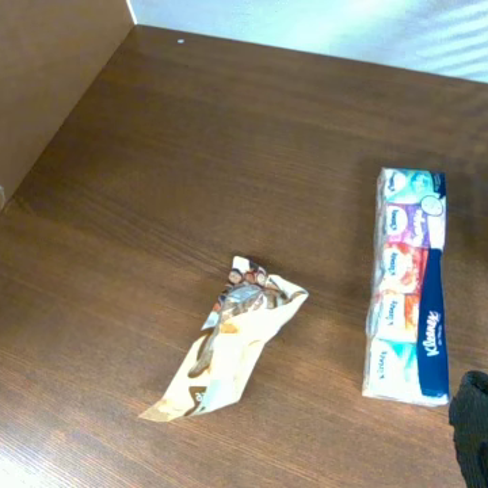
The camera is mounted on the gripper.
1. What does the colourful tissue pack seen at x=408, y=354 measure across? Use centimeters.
I'd put it at 6.8 centimeters.
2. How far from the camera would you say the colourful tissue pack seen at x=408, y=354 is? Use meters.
Looks like 0.431 meters.
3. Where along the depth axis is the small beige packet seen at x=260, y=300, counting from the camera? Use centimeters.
Roughly 48.0 centimeters.
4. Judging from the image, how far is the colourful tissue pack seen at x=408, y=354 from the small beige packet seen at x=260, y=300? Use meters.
Roughly 0.158 meters in a straight line.
